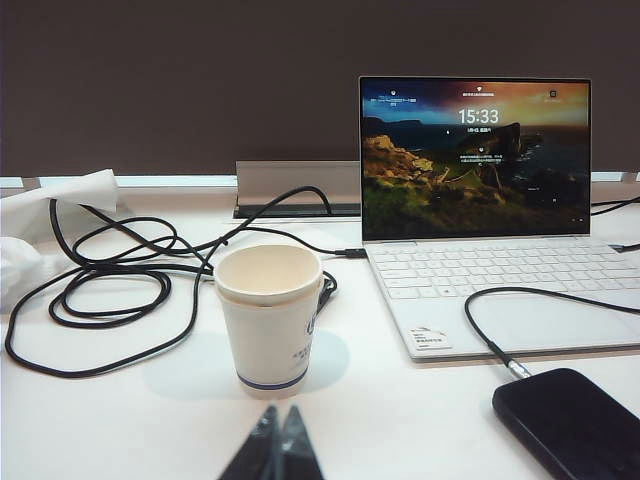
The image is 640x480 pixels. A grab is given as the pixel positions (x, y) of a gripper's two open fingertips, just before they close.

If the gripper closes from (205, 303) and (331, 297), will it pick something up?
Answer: Yes

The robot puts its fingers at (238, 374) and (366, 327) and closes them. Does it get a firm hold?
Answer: No

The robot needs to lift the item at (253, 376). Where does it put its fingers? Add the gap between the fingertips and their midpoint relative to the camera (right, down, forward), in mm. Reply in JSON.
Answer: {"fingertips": [[203, 306], [333, 299]], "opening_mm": 90, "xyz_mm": [-41, 44, 319]}

